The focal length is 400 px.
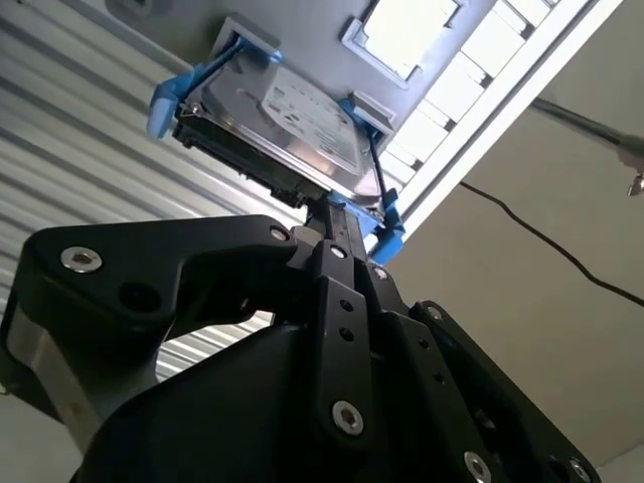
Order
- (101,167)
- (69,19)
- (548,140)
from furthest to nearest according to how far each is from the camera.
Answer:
(548,140)
(101,167)
(69,19)

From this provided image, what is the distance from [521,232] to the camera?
4.341 feet

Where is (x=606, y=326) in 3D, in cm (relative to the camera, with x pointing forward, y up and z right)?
(156.2, -32.4, 112.6)

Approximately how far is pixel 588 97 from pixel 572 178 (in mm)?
245

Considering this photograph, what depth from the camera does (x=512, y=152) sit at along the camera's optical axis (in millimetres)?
1170

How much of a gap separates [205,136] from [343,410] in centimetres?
12.9

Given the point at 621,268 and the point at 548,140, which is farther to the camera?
the point at 621,268

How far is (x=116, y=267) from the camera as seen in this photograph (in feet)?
0.232

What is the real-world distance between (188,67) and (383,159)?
6.40 inches

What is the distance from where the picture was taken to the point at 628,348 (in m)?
1.638

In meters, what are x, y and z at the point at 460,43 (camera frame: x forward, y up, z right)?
(0.273, 0.140, 0.095)

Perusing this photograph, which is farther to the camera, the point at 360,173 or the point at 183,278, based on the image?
the point at 360,173

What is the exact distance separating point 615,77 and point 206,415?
1.371 m

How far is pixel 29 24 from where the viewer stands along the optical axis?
268 millimetres

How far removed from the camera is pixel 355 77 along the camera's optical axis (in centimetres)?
28.3

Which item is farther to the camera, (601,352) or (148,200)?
(601,352)

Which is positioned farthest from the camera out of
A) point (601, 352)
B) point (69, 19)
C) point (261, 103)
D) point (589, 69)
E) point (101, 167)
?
point (601, 352)

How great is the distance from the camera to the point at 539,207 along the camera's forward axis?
1273 millimetres

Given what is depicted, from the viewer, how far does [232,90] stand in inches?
7.22

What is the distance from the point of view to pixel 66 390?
6.4cm

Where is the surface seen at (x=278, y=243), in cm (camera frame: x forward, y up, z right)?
(10.2, 0.0, -1.1)

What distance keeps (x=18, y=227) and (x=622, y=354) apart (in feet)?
6.791

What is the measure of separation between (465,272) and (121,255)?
1448mm
